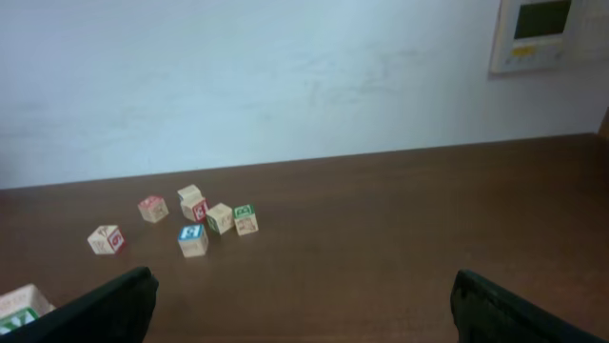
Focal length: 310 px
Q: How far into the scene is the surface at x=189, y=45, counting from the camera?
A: 54.3 centimeters
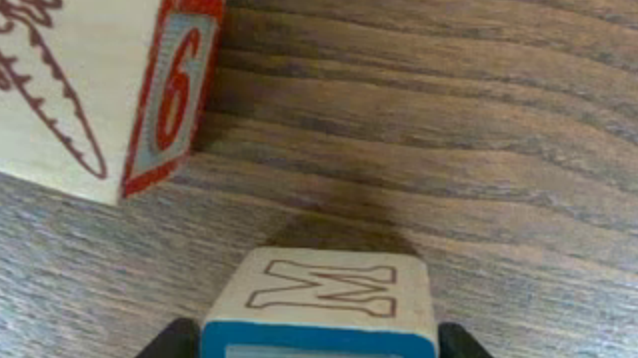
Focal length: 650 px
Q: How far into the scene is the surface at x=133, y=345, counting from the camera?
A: 12.0 centimeters
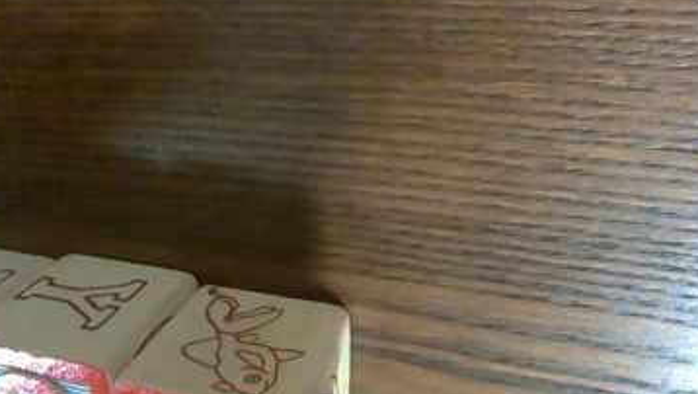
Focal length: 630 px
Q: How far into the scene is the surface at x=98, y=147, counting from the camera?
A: 11.6 centimeters
